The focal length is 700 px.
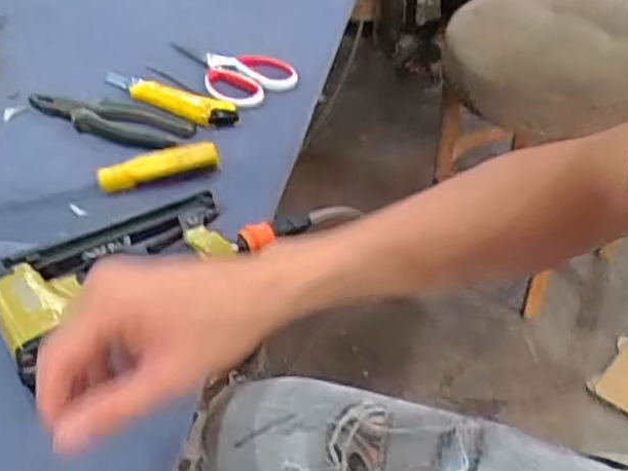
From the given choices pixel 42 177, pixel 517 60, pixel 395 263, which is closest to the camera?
pixel 395 263

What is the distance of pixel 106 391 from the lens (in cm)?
35.0

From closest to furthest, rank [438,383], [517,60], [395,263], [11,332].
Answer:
[395,263] < [11,332] < [517,60] < [438,383]

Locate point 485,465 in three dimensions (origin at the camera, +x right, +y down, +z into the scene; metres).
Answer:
(0.119, 0.160, 0.474)

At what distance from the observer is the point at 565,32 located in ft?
4.446

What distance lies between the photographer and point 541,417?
136.3cm

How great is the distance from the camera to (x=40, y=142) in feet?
2.479

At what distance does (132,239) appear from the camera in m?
0.578

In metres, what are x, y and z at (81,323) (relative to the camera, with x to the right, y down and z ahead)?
(-0.115, 0.044, 0.354)

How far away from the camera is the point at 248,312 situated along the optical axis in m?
0.366

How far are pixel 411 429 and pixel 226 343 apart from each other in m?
0.207

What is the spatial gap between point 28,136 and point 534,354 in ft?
3.442

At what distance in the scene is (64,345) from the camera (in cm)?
35.5

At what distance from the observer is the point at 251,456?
0.523 metres

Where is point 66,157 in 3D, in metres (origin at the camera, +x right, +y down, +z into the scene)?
(-0.249, -0.078, 0.727)

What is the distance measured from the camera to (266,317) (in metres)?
0.373

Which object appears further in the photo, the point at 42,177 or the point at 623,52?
the point at 623,52

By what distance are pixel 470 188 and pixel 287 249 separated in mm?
123

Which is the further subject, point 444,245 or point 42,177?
point 42,177

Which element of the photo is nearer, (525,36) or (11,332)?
(11,332)

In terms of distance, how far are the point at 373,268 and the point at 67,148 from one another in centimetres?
46.1

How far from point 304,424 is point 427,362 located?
88.4 cm

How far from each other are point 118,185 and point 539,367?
1022mm
